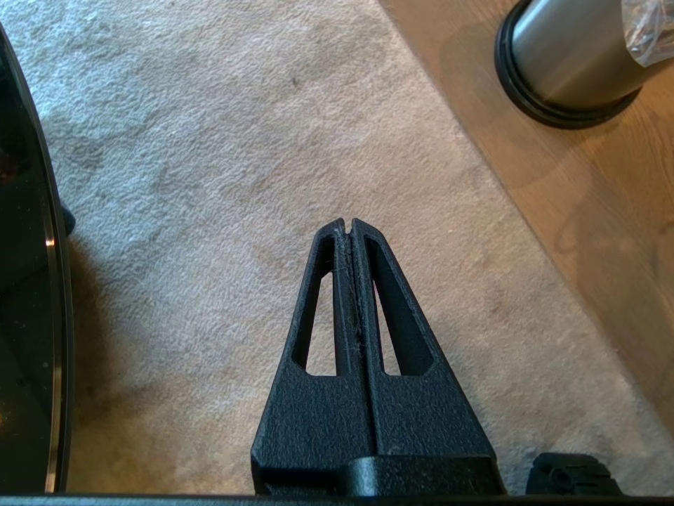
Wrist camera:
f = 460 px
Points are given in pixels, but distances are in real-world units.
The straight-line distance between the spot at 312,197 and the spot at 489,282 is 11.4 inches.
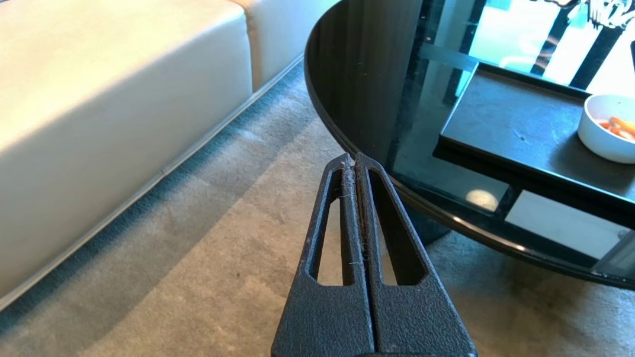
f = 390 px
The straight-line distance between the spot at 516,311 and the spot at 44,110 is 39.6 inches.
